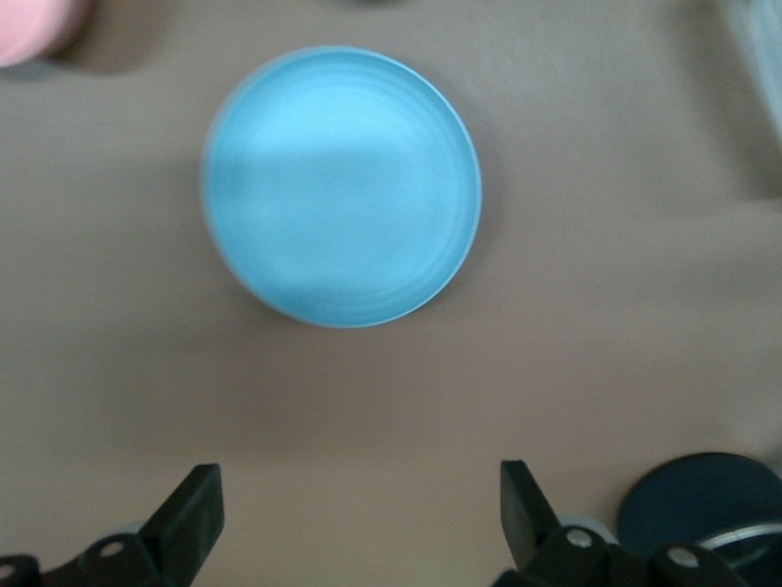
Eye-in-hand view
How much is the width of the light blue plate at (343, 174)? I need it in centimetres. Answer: I'd put it at 20.8 cm.
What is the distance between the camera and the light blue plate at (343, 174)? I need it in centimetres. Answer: Close to 35.4 cm.
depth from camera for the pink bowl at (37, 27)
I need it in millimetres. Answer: Its depth is about 299 mm.
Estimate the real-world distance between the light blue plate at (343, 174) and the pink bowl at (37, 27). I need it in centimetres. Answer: Just about 21.3 cm.
